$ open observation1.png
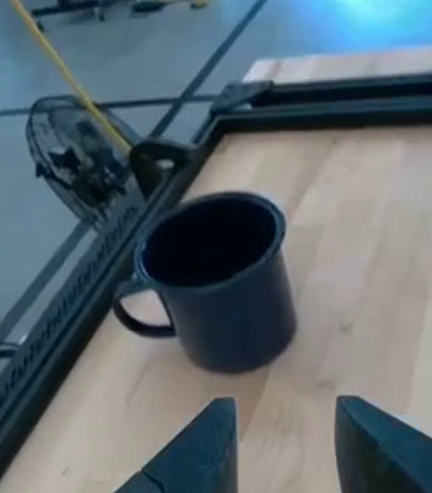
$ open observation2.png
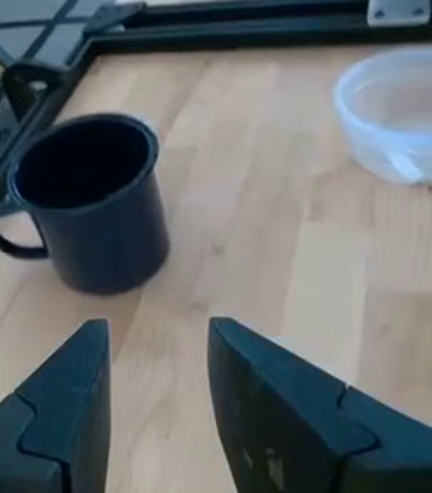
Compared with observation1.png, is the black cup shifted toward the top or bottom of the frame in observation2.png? Top
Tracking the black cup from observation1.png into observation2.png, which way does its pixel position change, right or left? Left
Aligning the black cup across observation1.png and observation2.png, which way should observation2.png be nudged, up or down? Down
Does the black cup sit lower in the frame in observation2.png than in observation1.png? No
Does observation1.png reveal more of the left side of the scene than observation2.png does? Yes
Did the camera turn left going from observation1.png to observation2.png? No
